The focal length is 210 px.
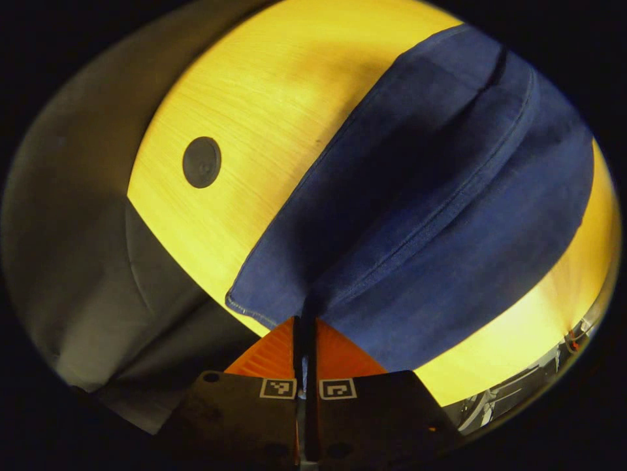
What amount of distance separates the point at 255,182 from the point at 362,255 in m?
0.101

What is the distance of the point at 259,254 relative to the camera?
0.168 m

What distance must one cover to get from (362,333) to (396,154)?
16.1 cm

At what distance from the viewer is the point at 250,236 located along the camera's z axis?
0.557 feet

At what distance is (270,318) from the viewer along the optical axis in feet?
0.620

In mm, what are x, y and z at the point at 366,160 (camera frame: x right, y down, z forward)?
(34, -54, 122)

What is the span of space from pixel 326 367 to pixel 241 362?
41 millimetres

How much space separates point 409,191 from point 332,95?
0.304 ft

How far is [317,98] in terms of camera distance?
11.9 centimetres

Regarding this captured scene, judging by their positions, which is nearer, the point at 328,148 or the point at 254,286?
the point at 328,148

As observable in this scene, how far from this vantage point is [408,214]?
0.391 feet

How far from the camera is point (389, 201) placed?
4.97 inches

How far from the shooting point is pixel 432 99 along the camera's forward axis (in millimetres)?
91

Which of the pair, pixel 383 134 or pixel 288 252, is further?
pixel 288 252

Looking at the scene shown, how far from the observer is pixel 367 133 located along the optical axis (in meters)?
0.116

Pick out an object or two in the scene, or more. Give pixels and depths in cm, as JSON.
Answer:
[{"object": "yellow wooden table", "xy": [255, 118], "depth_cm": 13.4}]

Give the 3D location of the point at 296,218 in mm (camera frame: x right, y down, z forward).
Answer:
(-12, -14, 149)
